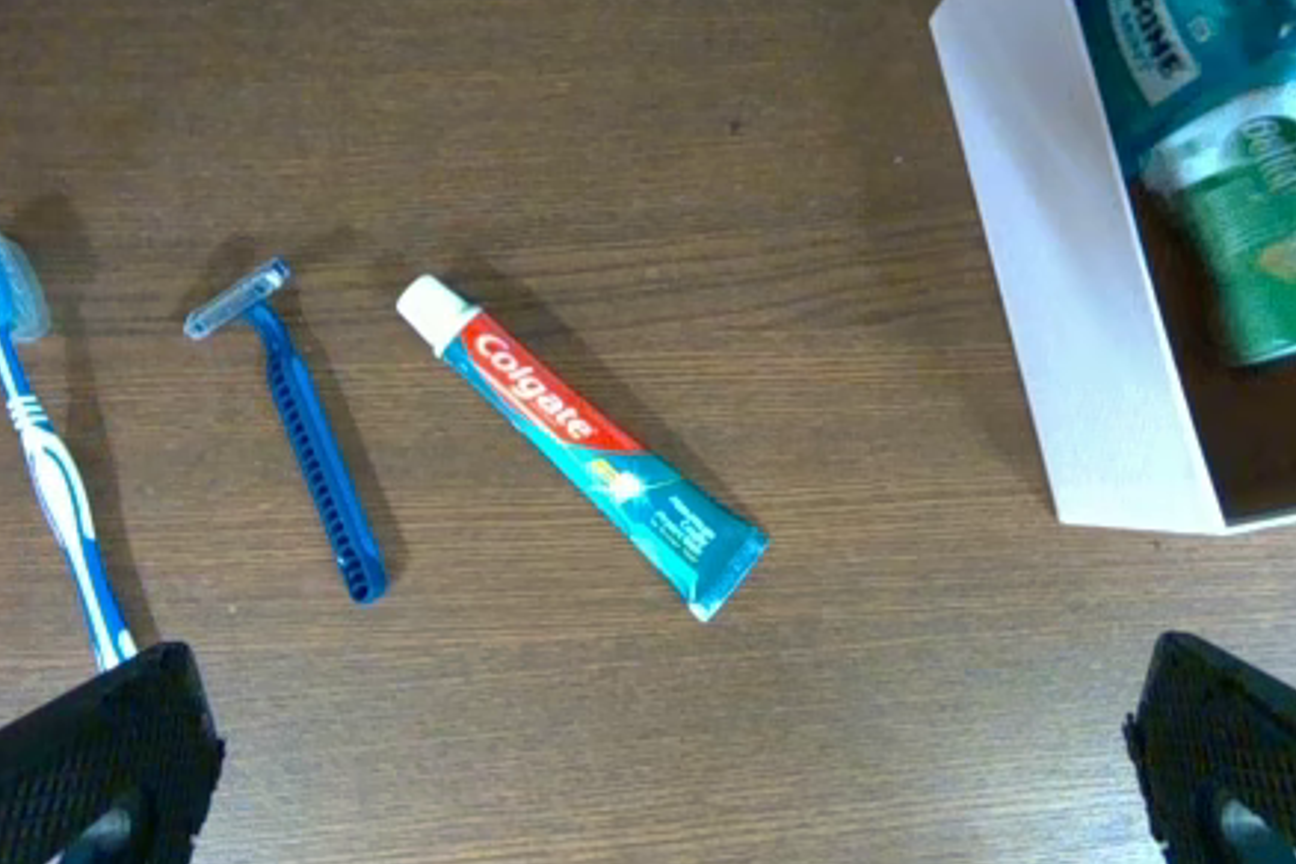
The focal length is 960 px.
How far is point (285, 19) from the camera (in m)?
0.343
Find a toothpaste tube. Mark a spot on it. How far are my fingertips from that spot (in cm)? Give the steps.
Where the fingertips would meet: pixel (673, 691), depth ≈ 9.5 cm
Toothpaste tube: pixel (702, 545), depth ≈ 31.4 cm
Forward = object depth − fingertip depth = 31.4 − 9.5 = 21.9 cm
Right of the fingertips ≈ 0.7 cm
Down from the fingertips ≈ 3.0 cm
Straight-line distance = √(forward² + right² + down²) = √(21.9² + 0.7² + 3.0²) = 22.1 cm
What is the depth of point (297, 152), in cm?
33.7
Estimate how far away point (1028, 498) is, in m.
0.333
